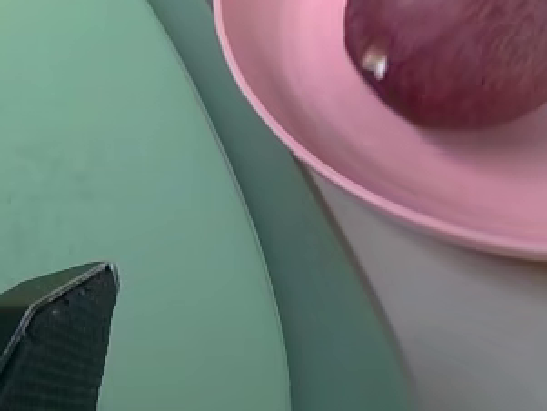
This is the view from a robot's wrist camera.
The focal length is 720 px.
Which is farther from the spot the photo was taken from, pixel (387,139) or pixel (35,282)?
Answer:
Pixel (387,139)
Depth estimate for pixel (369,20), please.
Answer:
~18.0 cm
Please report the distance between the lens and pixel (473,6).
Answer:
~16.6 cm
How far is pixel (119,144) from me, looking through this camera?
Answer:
~21.7 cm
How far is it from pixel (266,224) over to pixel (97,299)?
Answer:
~10.3 cm
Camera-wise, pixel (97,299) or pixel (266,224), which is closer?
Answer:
Pixel (97,299)
